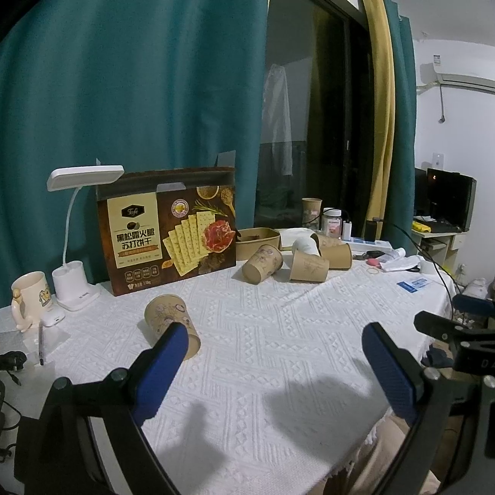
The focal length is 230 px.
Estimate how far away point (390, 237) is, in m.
1.174
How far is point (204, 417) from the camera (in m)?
0.214
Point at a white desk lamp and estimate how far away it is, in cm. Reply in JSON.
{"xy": [74, 293], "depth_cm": 37.1}
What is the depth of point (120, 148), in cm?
42.2
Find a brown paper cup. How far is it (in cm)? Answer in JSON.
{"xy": [265, 262], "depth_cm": 52.2}
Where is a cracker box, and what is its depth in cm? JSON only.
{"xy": [165, 224], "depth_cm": 46.4}
